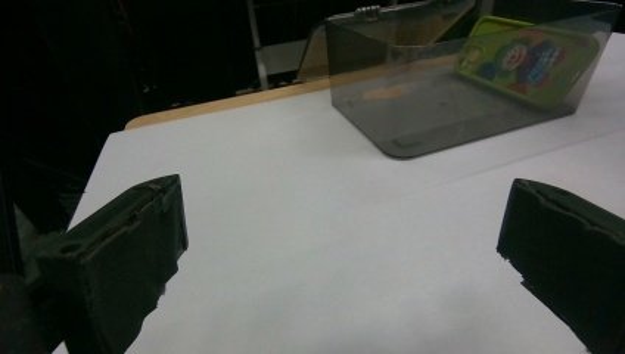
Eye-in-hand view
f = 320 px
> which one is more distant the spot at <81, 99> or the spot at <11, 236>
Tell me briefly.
The spot at <81, 99>, I'd say.
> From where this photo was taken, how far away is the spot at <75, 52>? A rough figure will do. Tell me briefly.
Close to 45 inches.
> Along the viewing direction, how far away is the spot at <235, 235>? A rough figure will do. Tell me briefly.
Estimated at 9 inches.
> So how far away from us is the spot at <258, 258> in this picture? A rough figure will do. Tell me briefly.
Maybe 8 inches.
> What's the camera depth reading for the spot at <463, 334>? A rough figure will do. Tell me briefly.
6 inches, roughly.
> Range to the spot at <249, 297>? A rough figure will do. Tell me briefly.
Its depth is about 7 inches.
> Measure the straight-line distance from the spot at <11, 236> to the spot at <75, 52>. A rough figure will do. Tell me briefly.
It comes to 26 inches.
